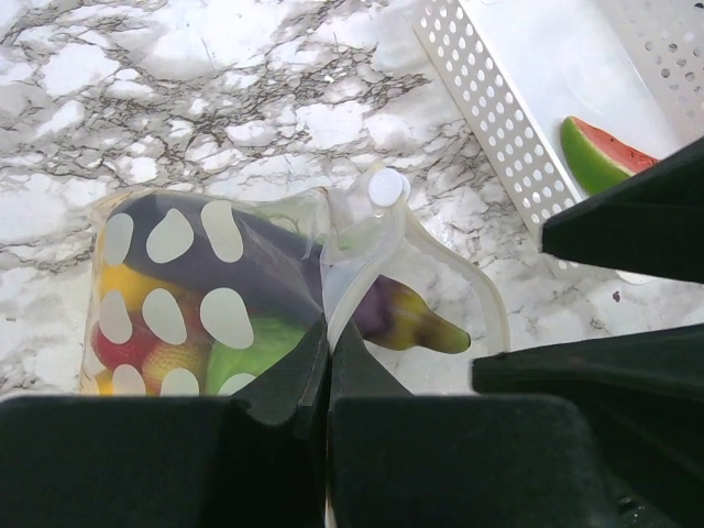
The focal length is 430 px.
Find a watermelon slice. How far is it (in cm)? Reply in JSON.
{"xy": [600, 160], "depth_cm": 36.1}
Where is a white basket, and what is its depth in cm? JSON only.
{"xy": [521, 65], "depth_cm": 39.9}
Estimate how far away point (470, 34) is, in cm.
31.5
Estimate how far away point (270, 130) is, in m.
0.358
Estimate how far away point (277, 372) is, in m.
0.093
